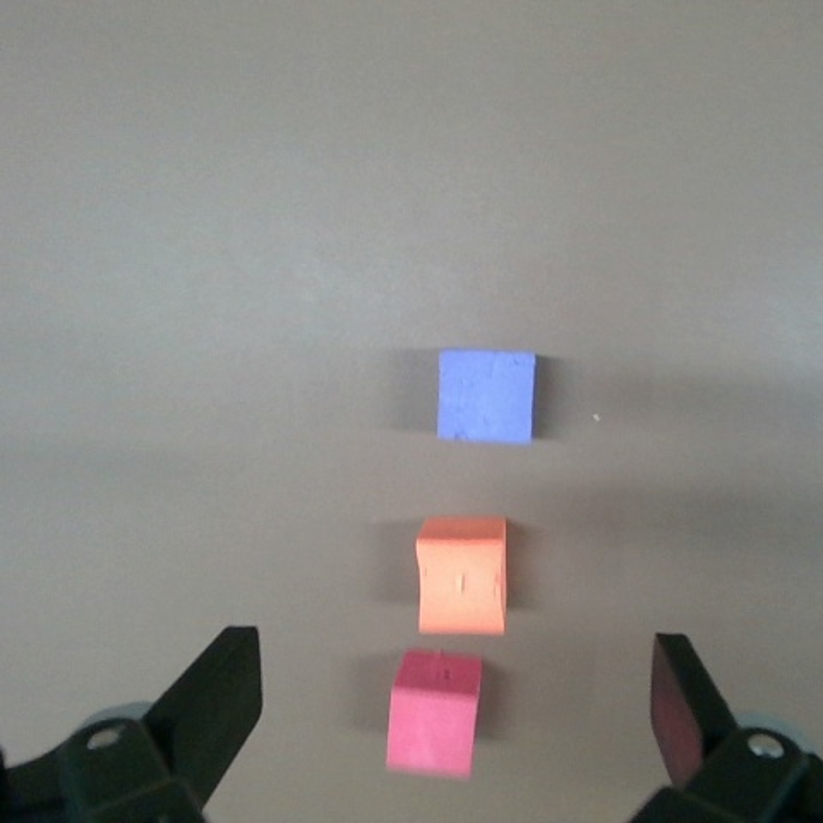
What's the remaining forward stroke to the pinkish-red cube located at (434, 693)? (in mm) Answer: ~285mm.
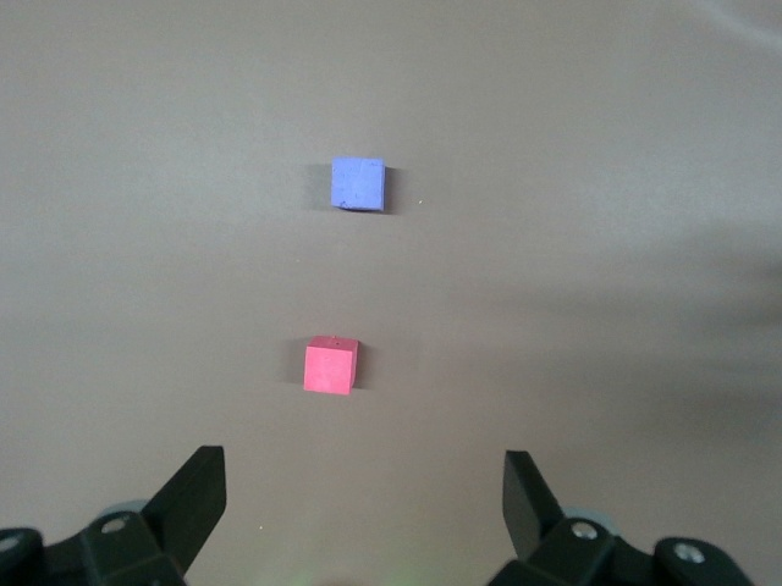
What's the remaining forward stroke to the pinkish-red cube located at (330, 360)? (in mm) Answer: ~438mm.
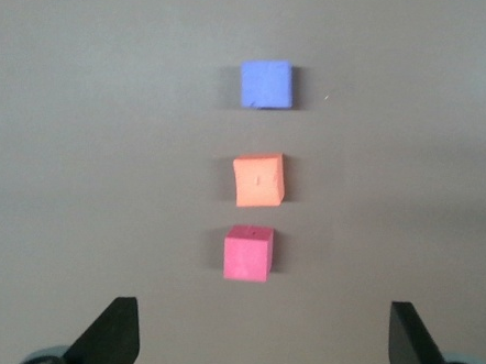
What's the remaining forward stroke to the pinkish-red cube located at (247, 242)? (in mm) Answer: ~413mm.
